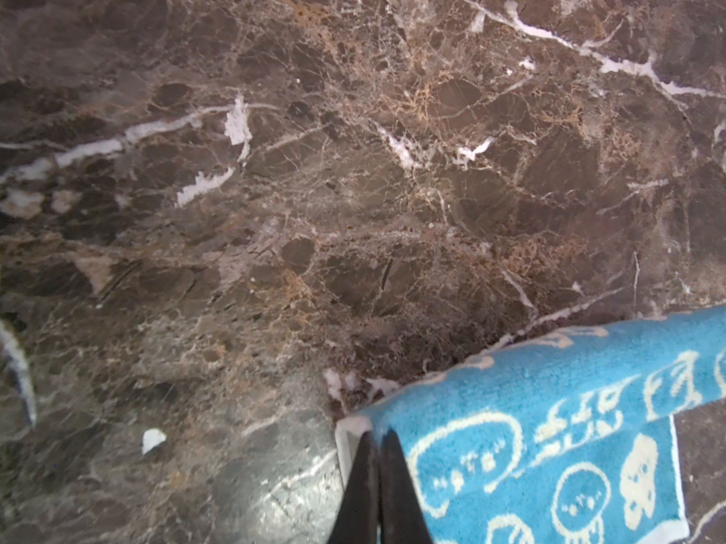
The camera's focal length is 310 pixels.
proximity winner the surface at column 583, row 89 vs the surface at column 128, row 65:
The surface at column 128, row 65
the surface at column 697, row 54 z-depth:
10in
the surface at column 245, row 257 → the surface at column 128, row 65 length:
4in
farther of the surface at column 579, row 442 and the surface at column 382, row 198:
The surface at column 382, row 198
the surface at column 125, row 77 observed depth:
6in
the surface at column 245, row 257 camera depth:
6in
distance from the surface at column 583, row 89 to the surface at column 697, row 54:
5in
